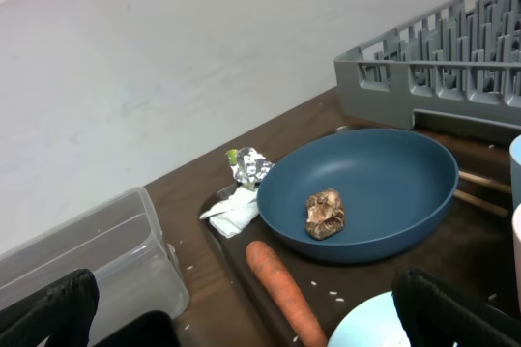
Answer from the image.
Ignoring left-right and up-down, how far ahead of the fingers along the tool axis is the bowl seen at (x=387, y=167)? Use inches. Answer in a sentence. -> Looking down the gripper's axis, the fingertips are behind the bowl seen at (x=387, y=167) by 10.8 inches.
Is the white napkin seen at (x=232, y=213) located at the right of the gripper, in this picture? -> no
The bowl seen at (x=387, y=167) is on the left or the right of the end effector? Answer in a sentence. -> The bowl seen at (x=387, y=167) is positioned to the gripper's right.
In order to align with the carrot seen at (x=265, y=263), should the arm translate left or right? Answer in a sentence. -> To center on the carrot seen at (x=265, y=263), the arm must translate right.
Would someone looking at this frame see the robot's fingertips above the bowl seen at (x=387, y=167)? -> No.
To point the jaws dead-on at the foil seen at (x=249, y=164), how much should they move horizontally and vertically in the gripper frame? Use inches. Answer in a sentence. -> In the tool frame, pointing the fingers straight at the foil seen at (x=249, y=164) calls for a shift of 0.2 inches right and 4.8 inches down.
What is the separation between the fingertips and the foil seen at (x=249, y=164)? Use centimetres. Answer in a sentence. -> The distance from the fingertips to the foil seen at (x=249, y=164) is 37.4 centimetres.
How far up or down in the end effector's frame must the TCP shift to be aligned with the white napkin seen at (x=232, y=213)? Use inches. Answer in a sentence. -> The TCP, moving up or down in the gripper's own frame to center on the white napkin seen at (x=232, y=213), needs to go 6.0 inches down.
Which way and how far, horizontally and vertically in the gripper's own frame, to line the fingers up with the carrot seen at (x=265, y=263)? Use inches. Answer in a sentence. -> The alignment correction needed for the carrot seen at (x=265, y=263) in the gripper's frame is 0.7 inches right and 5.3 inches down.
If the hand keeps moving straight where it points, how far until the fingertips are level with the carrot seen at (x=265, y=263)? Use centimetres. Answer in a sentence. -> Along where the gripper points, the separation between its tips and the carrot seen at (x=265, y=263) is 15.7 centimetres.
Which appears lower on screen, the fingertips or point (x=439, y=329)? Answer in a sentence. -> Point (x=439, y=329) is lower in the shot.
